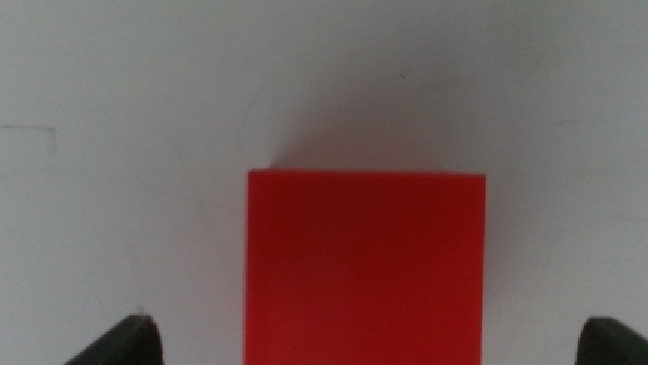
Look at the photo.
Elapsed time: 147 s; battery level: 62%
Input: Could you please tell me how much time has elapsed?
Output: 147 s
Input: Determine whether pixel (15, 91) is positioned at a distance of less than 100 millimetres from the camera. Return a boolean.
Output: false
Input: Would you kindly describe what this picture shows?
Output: A plain red block sits on a pale, lightly marked surface, with two dark gripper tips showing at the lower left and lower right.
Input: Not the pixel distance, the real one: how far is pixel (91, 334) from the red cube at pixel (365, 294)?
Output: Approximately 84 millimetres.
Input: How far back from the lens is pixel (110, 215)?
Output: I'd estimate 181 millimetres.
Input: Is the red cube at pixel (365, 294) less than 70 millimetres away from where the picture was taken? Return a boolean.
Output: false
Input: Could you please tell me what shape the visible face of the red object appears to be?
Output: The visible face of the red object looks square.
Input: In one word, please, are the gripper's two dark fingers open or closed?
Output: Open
